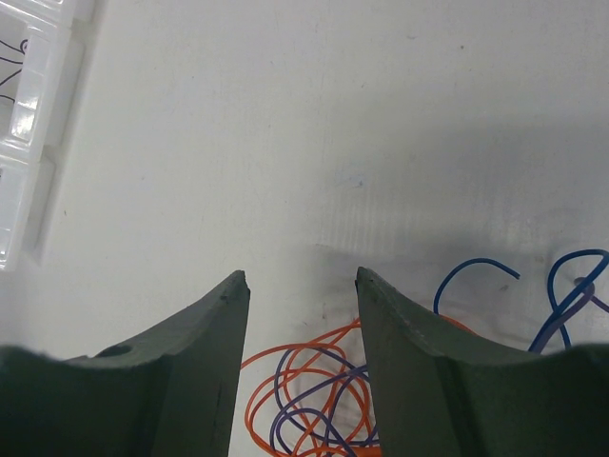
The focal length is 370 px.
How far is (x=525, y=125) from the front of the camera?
0.141 meters

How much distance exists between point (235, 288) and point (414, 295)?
0.276ft

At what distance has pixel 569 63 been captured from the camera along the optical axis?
0.437 ft

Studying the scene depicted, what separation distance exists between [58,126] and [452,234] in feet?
1.175

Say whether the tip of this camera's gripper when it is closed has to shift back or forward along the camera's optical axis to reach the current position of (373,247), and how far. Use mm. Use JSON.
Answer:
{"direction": "forward", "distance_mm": 27}

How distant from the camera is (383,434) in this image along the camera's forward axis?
104 millimetres

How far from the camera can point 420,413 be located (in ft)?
0.230

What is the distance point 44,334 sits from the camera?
0.387 meters

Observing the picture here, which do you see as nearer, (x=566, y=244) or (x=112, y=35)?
(x=566, y=244)

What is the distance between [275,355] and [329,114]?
0.135 m

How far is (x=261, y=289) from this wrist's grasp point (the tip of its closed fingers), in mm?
72

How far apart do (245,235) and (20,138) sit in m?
0.250

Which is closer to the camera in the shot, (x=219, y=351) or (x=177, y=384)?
(x=177, y=384)

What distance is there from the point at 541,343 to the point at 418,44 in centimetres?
13.4

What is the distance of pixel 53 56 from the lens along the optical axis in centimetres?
30.5

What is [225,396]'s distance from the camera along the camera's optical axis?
106 mm

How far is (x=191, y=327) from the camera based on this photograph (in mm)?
89

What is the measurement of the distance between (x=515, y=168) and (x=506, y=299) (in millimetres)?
51

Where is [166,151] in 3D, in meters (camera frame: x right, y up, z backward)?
(-0.101, 0.059, -0.268)

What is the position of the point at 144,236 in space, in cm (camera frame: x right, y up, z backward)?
(-12.4, -0.2, -28.4)

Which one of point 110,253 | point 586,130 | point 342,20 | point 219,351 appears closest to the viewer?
point 219,351

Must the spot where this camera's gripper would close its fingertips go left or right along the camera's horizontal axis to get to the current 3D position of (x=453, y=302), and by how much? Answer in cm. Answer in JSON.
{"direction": "right", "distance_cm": 6.3}

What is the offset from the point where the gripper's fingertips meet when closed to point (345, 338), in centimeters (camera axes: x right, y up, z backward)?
(2.1, -3.4, -3.5)

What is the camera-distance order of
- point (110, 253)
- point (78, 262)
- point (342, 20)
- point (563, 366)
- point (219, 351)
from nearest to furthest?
1. point (563, 366)
2. point (219, 351)
3. point (342, 20)
4. point (110, 253)
5. point (78, 262)

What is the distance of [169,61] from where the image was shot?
0.268 m

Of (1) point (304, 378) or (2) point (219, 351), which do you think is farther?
(1) point (304, 378)

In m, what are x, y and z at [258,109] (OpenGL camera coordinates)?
(-0.028, 0.074, -0.219)
